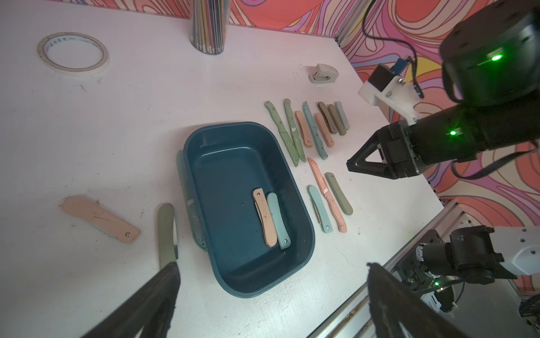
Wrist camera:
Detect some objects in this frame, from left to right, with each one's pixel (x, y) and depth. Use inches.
masking tape roll: [62, 38]; 13.2 in
pencil cup: [209, 19]; 15.9 in
dark blue plastic tray: [224, 163]; 14.1 in
white stapler: [324, 73]; 22.6 in

